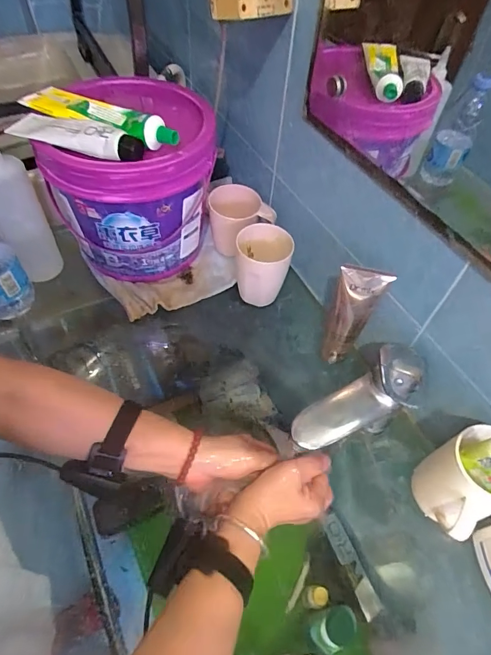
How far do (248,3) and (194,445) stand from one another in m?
0.477

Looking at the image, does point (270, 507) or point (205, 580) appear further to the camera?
point (270, 507)

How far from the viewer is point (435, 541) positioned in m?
0.440

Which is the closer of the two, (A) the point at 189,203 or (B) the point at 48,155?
(B) the point at 48,155

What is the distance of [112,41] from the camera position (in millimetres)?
1066

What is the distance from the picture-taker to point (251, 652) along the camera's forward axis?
67.0 centimetres

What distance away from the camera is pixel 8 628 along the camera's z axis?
27.3 centimetres

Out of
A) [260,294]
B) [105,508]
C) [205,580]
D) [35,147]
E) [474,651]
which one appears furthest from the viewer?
[105,508]

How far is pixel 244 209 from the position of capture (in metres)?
0.631

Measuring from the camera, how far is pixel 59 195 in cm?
55.3

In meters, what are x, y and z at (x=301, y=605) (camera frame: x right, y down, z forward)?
(0.098, 0.486, 0.706)

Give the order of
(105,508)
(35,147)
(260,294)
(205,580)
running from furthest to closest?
1. (105,508)
2. (260,294)
3. (35,147)
4. (205,580)

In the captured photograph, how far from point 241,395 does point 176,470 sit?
0.401m

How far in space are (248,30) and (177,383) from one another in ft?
1.975

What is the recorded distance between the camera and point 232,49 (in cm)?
69.7

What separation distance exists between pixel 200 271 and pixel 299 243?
0.163m

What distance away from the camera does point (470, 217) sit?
91.5 cm

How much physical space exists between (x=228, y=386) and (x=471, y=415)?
49.7 cm

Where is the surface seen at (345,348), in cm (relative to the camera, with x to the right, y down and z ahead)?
(13.1, 2.7, 53.1)

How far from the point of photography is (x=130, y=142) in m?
0.461

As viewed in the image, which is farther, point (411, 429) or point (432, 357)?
point (411, 429)

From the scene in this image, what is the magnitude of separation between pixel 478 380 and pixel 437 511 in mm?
142

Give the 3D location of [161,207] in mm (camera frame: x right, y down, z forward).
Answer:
(-107, -152, 514)
